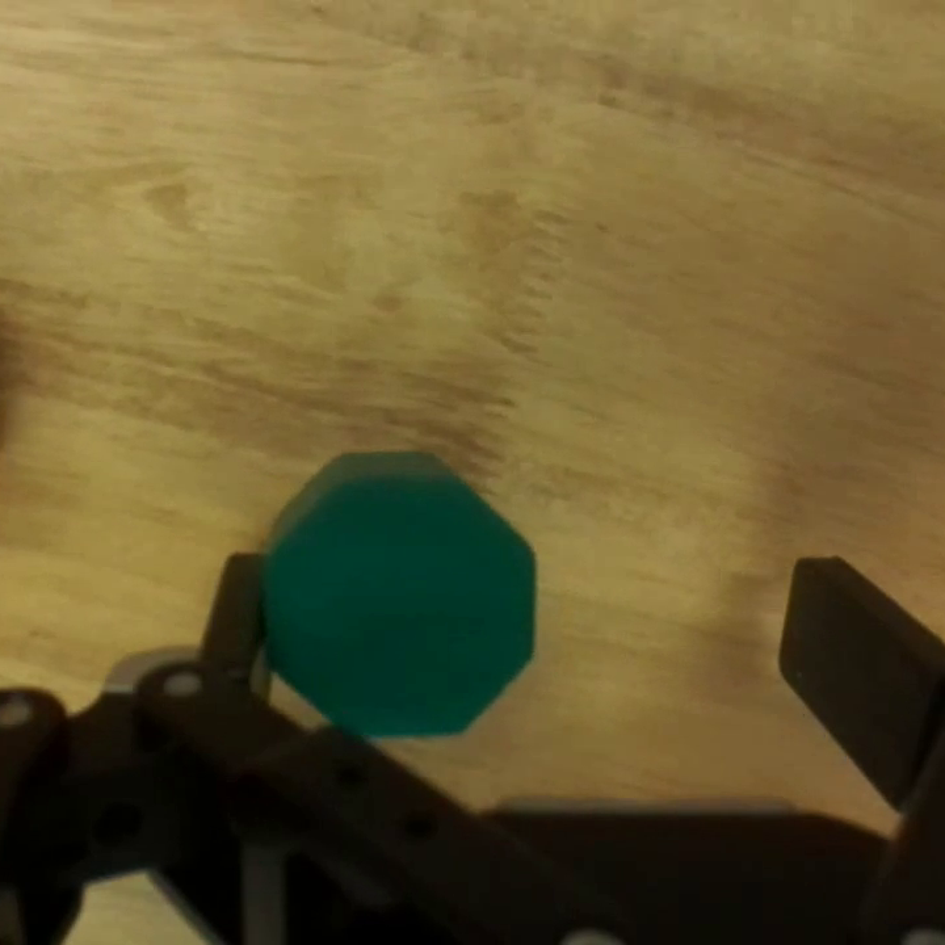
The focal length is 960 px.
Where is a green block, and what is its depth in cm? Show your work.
Position in the image: (398, 575)
Opposite edges: (302, 695), (485, 503)
Size in the image = √((485 - 302)² + (695 - 503)²) = 265 px
Actual size ≈ 3.8 cm
Depth = focal length · actual size / size in the image = 960 · 3.8 / 265 = 13.8 cm
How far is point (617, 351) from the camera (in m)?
0.17
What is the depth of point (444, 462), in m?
0.17
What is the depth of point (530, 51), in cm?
16.1
